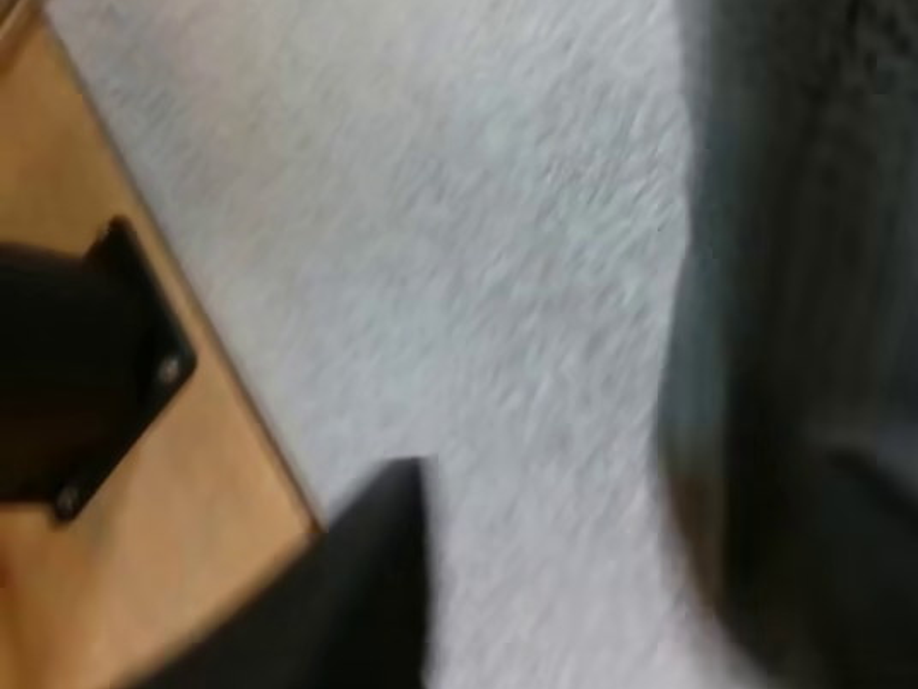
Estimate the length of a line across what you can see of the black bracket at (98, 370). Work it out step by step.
Physical span ≈ 9.1 cm
Endpoints: (98, 239), (98, 485)
Span in pixels = 485 − 239 = 246 px
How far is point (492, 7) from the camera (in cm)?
30.5
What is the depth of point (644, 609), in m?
0.248
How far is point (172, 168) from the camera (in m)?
0.377
